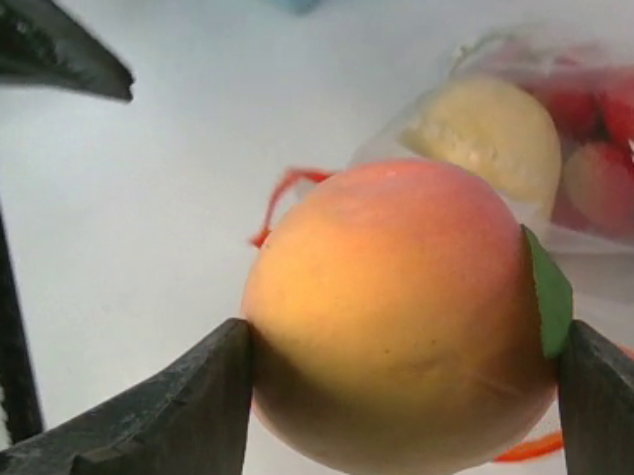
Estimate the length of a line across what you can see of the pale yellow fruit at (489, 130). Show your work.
Actual size ≈ 6.6 cm
Edge pixels: (427, 99), (561, 167)
Size in pixels = √((561 − 427)² + (167 − 99)²) = 150 px
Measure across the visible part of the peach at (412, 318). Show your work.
Actual size ≈ 5.8 cm
Edge pixels: (256, 352), (533, 292)
Size in pixels = √((533 − 256)² + (352 − 292)²) = 283 px
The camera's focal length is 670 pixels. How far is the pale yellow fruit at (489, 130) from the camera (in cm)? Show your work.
Depth = focal length × actual size / size in pixels = 670 × 6.6 / 150 = 29.5 cm
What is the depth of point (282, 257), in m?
0.14
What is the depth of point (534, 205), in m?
0.28
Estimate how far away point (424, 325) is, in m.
0.12
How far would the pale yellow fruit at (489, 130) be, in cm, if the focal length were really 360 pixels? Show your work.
Depth = focal length × actual size / size in pixels = 360 × 6.6 / 150 = 15.8 cm
